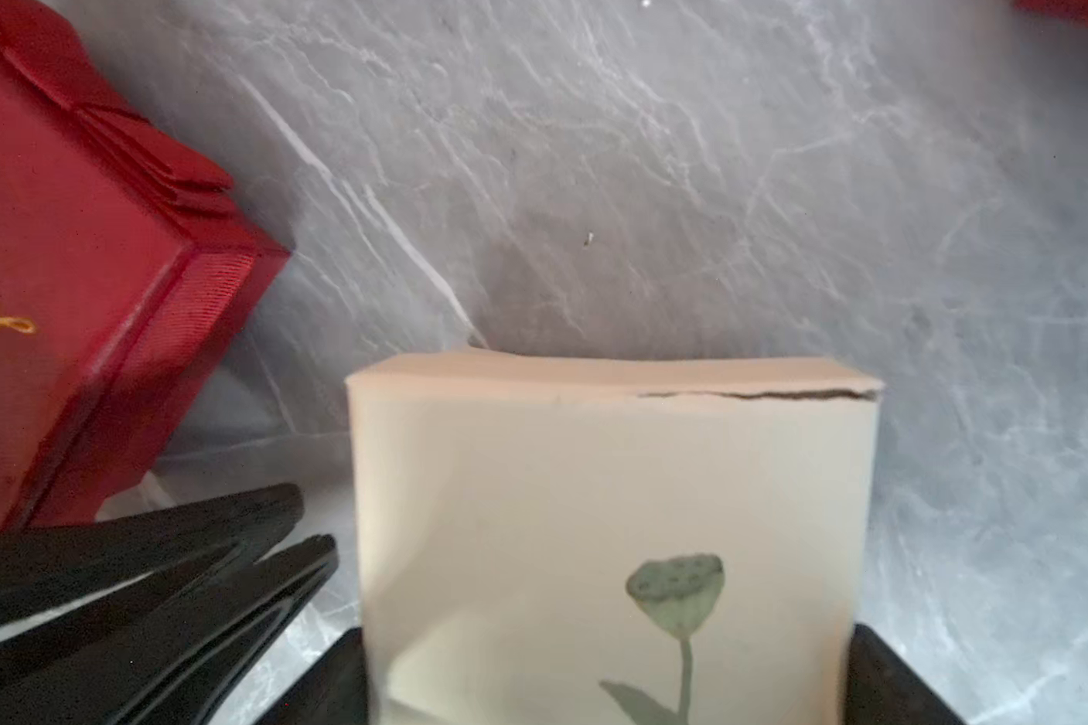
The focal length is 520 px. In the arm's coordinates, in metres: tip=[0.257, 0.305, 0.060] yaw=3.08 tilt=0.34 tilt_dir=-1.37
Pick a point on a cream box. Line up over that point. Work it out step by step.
Cream box: pixel (605, 515)
Going straight down, the gripper lands at: (611, 655)
Error right in the picture ≈ -0.001 m
Error up in the picture ≈ 0.028 m
Picture right, in the arm's axes = (cos(yaw), sin(yaw)) = (cos(3.08), sin(3.08)) = (-0.998, 0.062)
Picture up, in the arm's axes = (-sin(yaw), cos(yaw)) = (-0.062, -0.998)
Move = error right × picture right + error up × picture up = -0.001 × (-0.998, 0.062) + 0.028 × (-0.062, -0.998) = (-0.001, -0.028) m
Goal = tip + move = (0.257, 0.305) + (-0.001, -0.028) = (0.256, 0.277) m
Length of the move = √((-0.001)² + (-0.028)²) = 0.028 m
Lined up already (within 0.02 m)? 0.028 ≥ 0.02, so no
